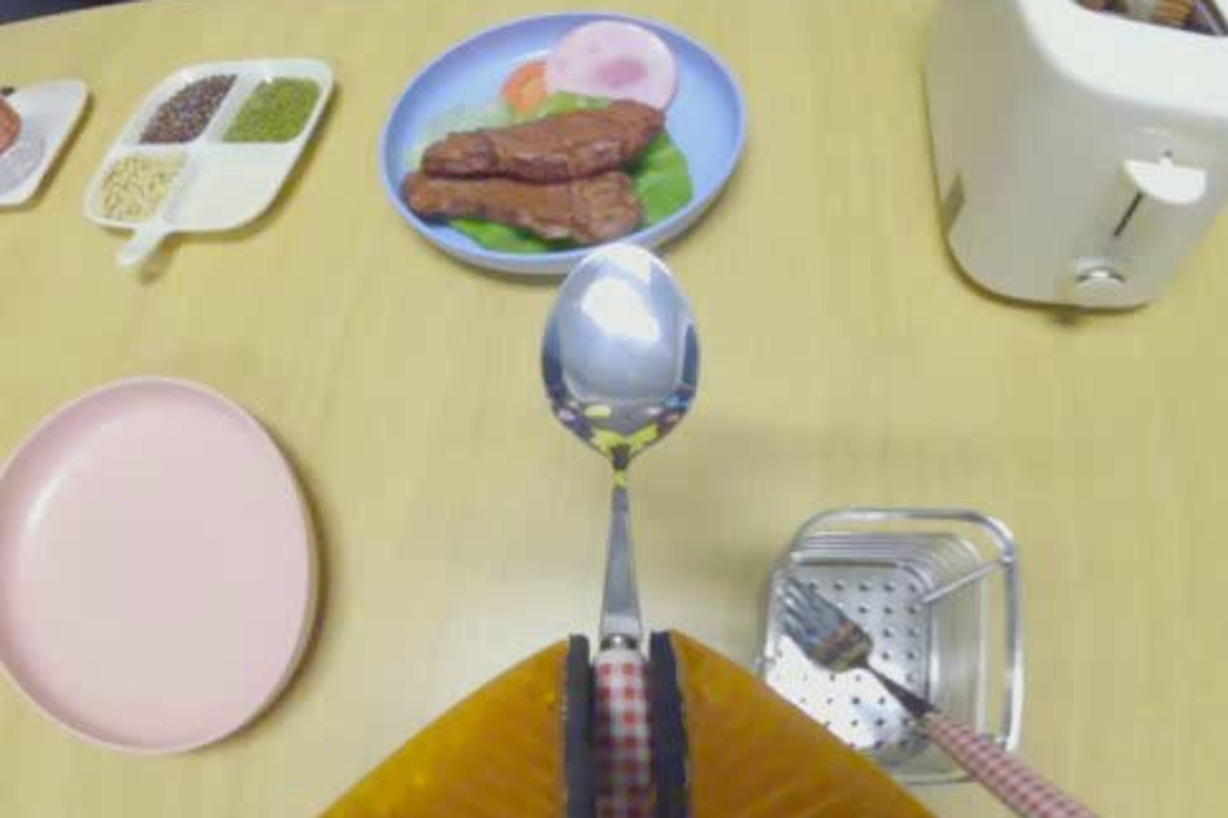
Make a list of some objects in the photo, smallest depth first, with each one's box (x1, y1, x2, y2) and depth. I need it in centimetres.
- clear square tray: [760, 509, 1023, 785], 29.4 cm
- brown meat steak: [403, 170, 646, 243], 38.9 cm
- brown meat steak: [423, 99, 663, 182], 41.1 cm
- white divided condiment dish: [84, 58, 334, 266], 45.3 cm
- blue plate: [380, 13, 747, 276], 45.4 cm

